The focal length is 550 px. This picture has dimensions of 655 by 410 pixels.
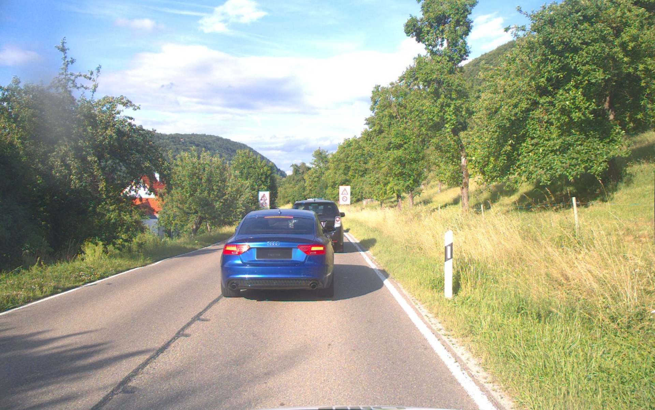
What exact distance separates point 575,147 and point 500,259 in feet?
27.8

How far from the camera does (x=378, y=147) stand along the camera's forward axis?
37.0 meters

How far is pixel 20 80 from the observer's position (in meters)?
18.9

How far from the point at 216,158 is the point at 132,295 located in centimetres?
3380

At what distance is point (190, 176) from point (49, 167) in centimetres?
2148

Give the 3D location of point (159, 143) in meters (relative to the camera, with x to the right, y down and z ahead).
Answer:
(-7.04, -2.24, 22.30)

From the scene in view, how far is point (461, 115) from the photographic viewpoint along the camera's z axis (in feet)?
74.9

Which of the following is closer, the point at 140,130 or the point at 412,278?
the point at 412,278

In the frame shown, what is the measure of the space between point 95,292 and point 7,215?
486 cm

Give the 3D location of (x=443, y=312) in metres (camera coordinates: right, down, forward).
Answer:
(1.52, 1.44, 7.57)

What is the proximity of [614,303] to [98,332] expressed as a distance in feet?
19.6

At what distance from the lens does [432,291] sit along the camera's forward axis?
9321mm

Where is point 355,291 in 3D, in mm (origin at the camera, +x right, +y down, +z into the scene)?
(401, 1511, 9737)

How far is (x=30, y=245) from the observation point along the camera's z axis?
13.3 meters

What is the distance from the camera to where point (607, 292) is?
6163 mm

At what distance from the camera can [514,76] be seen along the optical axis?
63.2 ft

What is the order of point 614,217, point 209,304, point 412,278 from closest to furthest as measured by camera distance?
1. point 209,304
2. point 412,278
3. point 614,217

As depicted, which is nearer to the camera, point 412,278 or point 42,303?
point 42,303

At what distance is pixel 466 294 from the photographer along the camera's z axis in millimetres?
8098

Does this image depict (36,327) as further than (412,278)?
No

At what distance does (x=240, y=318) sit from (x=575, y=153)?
1281 cm

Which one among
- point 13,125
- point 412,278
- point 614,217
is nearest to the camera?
point 412,278

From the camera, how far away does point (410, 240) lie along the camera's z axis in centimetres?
1673
